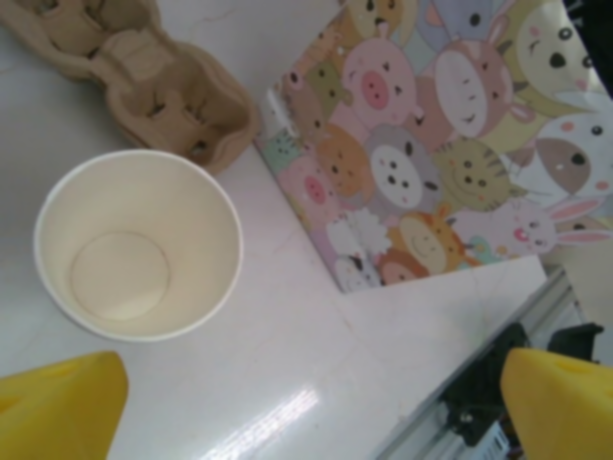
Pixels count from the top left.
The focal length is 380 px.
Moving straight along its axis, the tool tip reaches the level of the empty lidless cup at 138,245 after 162 mm.
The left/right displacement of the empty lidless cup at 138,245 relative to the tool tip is 121 mm to the left.
